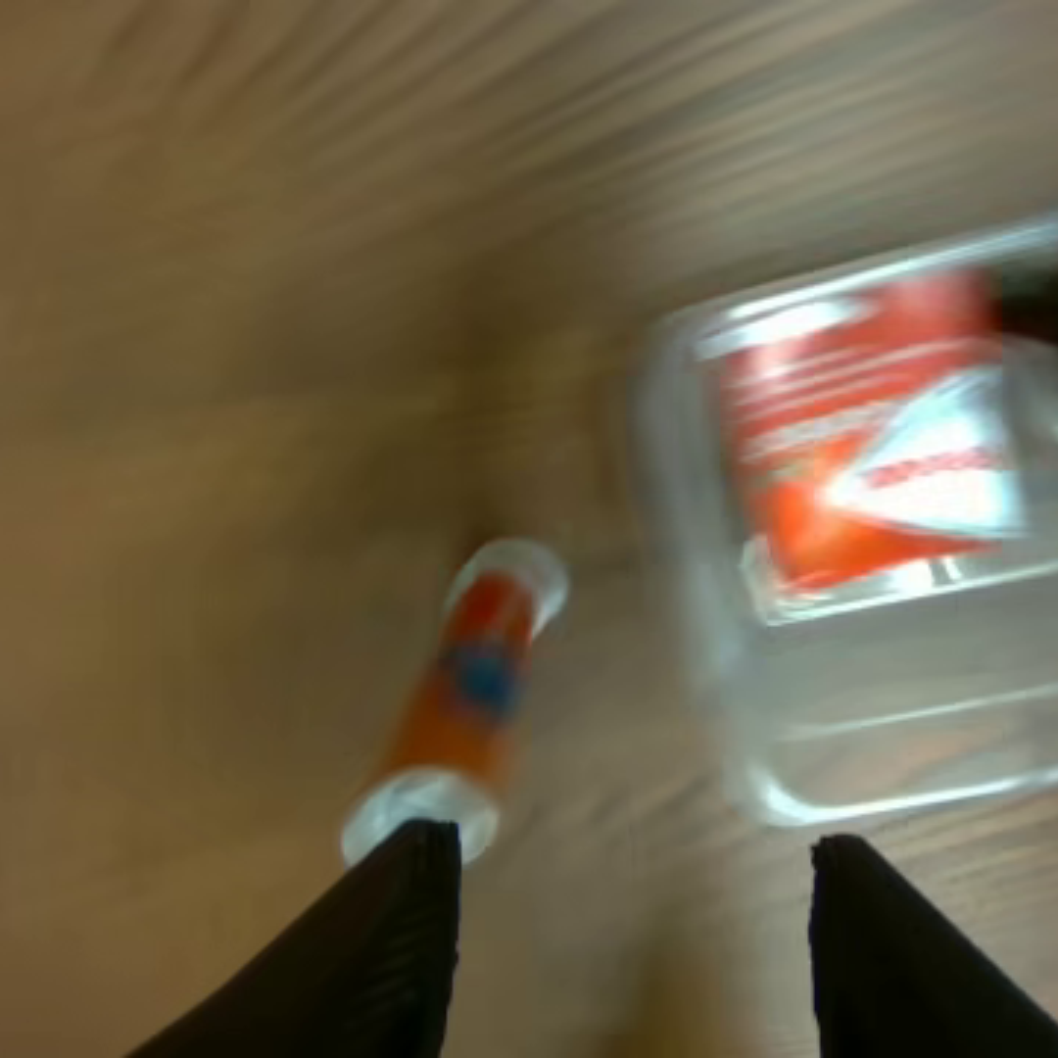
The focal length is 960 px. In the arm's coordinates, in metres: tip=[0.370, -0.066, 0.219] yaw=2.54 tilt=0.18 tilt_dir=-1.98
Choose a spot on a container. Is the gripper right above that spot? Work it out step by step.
Container: at (994, 674)
Spot straight below the gripper: (653, 442)
Offset right in the image ≈ 0.120 m
Offset up in the image ≈ -0.080 m
Image right, in the arm's axes = (cos(yaw), sin(yaw)) = (cos(2.54), sin(2.54)) = (-0.824, 0.566)
Image up, in the arm's axes = (-sin(yaw), cos(yaw)) = (-0.566, -0.824)
Move = offset right × image right + offset up × image up = 0.120 × (-0.824, 0.566) + (-0.080) × (-0.566, -0.824) = (-0.054, 0.134) m
Goal = tip + move = (0.370, -0.066) + (-0.054, 0.134) = (0.316, 0.068) m
Length of the move = √((-0.054)² + 0.134²) = 0.144 m
Lined up (within 0.02 m)? 0.144 ≥ 0.02, so no
